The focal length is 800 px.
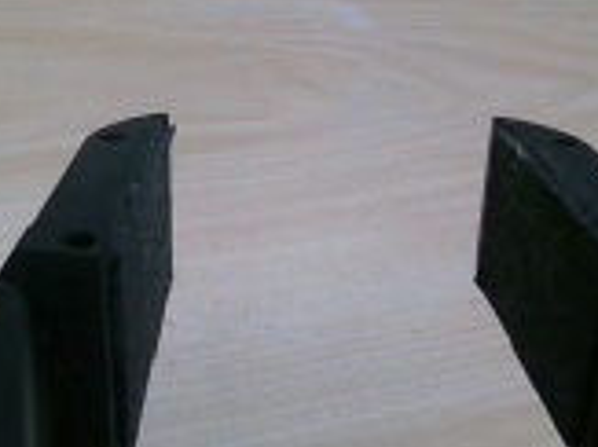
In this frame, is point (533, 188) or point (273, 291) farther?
point (273, 291)

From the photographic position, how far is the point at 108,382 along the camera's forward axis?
3.22 inches

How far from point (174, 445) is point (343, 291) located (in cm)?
5.7

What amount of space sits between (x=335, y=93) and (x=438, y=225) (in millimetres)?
51

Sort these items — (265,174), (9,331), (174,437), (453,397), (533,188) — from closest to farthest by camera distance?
(9,331) < (533,188) < (174,437) < (453,397) < (265,174)

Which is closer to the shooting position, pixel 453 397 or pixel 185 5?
pixel 453 397

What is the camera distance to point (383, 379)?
0.187 m

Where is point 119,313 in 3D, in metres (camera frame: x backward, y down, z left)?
(-0.081, 0.009, 0.018)

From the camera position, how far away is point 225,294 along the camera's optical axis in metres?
0.188

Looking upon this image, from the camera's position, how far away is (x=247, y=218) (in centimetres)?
20.2

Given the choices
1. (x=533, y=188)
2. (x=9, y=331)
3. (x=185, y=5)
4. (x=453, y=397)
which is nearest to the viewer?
(x=9, y=331)

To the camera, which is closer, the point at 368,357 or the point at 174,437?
the point at 174,437

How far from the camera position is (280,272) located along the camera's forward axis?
0.643 feet

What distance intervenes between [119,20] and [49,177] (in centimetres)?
6.2

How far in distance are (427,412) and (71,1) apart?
5.99 inches

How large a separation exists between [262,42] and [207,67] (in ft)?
0.075

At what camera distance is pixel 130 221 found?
87 mm

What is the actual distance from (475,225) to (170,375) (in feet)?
0.320

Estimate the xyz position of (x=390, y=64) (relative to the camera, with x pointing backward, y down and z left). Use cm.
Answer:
(-25.3, -5.1, -2.9)

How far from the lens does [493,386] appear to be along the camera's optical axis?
0.195 metres

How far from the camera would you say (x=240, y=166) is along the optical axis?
0.694 ft

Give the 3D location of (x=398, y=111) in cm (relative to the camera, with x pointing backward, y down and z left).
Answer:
(-24.1, -3.4, -3.0)

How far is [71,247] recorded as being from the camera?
0.260 ft
